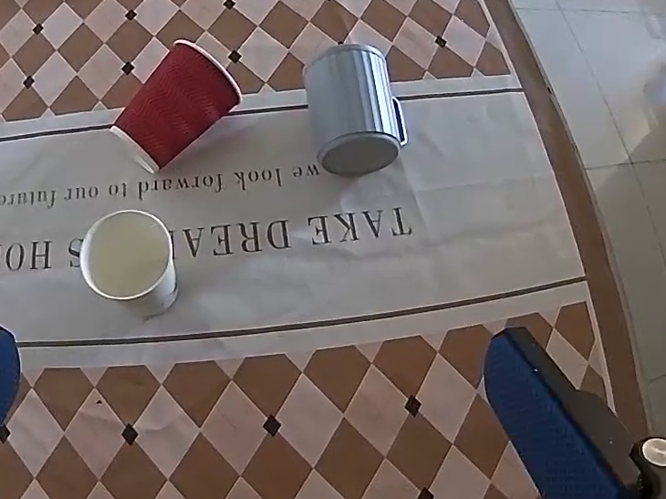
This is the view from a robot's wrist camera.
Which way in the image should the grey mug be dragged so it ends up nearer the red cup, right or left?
left
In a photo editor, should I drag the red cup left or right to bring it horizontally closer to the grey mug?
right
